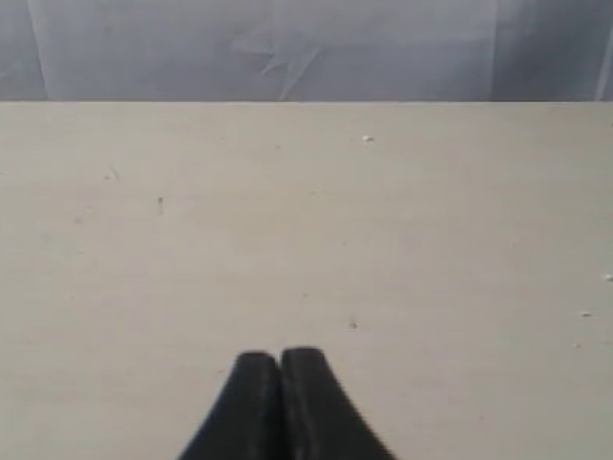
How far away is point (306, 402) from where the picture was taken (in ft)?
0.32

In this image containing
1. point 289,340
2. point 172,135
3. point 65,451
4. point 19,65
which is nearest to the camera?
point 65,451

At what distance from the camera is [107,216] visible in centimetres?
50.2

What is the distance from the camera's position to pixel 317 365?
10.9 centimetres

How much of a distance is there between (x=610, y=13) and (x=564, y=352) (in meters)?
0.45

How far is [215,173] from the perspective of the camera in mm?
556

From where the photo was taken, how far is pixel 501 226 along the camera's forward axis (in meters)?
0.51

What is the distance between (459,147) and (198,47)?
0.29 meters

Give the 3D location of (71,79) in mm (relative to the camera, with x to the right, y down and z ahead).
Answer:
(-236, -152, 754)

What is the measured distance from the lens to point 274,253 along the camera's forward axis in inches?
18.60

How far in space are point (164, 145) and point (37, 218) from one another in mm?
129

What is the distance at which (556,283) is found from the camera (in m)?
0.46

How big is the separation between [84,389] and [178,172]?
0.22 metres

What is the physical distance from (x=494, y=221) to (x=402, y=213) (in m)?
0.06

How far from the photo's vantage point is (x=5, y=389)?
0.37m

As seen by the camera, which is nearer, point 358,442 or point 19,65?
point 358,442

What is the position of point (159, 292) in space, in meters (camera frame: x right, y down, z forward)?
(-0.085, 0.036, 0.436)

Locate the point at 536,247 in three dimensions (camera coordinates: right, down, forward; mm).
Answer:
(144, 11, 486)

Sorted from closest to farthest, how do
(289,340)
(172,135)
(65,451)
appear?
(65,451) → (289,340) → (172,135)

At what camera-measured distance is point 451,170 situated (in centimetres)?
56.9

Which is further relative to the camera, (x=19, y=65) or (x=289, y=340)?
(x=19, y=65)

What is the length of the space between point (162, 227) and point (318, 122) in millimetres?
196

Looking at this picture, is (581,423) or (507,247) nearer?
(581,423)
